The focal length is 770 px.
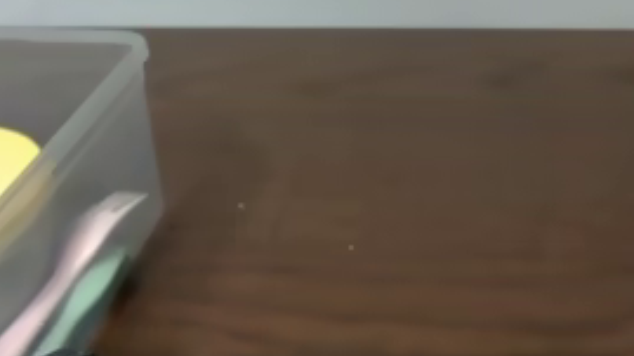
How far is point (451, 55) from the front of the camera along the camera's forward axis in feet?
1.828

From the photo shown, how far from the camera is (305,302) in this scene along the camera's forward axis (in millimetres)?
361

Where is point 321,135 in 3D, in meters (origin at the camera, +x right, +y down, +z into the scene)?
(0.005, -0.027, 0.483)

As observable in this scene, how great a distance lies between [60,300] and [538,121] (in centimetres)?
28.7

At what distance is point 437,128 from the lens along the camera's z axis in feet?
1.562

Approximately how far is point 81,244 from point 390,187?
0.528ft

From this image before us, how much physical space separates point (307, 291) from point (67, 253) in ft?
0.338

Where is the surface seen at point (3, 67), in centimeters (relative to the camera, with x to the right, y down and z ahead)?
(-14.9, -5.5, 40.4)

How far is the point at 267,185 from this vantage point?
1.458 ft

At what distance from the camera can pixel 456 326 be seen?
0.335 meters

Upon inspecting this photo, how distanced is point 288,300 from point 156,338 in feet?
0.191

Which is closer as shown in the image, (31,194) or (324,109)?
(31,194)

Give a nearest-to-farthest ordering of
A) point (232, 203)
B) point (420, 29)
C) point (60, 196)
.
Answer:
point (60, 196) < point (232, 203) < point (420, 29)

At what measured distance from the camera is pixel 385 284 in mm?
364

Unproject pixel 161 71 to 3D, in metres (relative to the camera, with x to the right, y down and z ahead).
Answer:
(-0.109, -0.078, 0.584)

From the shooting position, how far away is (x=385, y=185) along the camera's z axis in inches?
16.96

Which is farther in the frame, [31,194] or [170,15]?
[170,15]

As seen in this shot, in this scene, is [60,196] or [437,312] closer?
[60,196]

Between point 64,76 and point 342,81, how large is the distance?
20.1 centimetres

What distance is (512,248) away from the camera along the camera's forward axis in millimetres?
372

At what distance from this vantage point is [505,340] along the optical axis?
1.060ft

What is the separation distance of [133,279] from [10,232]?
4.47 inches

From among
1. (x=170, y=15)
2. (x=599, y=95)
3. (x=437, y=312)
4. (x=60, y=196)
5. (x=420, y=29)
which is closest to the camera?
(x=60, y=196)
